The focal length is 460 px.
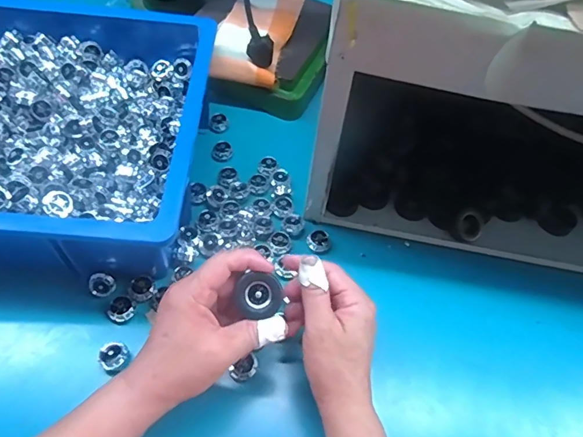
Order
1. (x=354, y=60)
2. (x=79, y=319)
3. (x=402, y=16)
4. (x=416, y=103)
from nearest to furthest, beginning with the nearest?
(x=402, y=16) → (x=354, y=60) → (x=79, y=319) → (x=416, y=103)

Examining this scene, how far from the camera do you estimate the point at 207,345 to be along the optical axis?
13.31 inches

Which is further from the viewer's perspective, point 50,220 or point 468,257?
point 468,257

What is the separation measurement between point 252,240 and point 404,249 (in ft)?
0.56

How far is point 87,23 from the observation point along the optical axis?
53.6 centimetres

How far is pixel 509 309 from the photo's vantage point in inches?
19.95

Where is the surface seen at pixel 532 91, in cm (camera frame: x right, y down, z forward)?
(17.3, -9.1, 32.9)

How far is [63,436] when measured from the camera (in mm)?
327

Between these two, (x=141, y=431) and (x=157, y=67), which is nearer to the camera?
(x=141, y=431)

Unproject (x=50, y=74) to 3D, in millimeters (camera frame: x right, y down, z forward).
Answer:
(-265, -159, 497)

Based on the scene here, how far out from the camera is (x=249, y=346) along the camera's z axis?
0.35 meters

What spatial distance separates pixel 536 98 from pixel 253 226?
0.29 meters

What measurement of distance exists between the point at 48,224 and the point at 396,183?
35.4cm

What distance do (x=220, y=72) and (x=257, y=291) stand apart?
0.32m

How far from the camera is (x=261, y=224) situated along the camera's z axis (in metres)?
0.50

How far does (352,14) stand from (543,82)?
14.4 centimetres

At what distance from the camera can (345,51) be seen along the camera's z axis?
33.2 centimetres

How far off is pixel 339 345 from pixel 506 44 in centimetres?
24.6

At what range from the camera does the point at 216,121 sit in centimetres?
58.1

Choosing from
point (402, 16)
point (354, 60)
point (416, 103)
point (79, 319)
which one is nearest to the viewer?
point (402, 16)

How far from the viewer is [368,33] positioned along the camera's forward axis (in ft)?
1.06

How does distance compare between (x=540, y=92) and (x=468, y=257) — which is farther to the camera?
(x=468, y=257)

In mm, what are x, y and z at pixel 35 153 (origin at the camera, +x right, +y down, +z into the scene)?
(-264, -67, 469)
